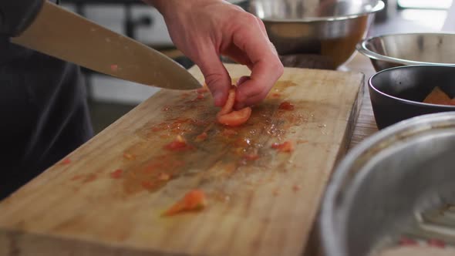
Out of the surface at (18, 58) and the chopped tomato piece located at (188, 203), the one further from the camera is the surface at (18, 58).
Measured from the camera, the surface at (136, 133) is 0.76 m away.
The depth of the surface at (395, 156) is 0.60 m.
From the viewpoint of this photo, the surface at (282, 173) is 0.66 m away.
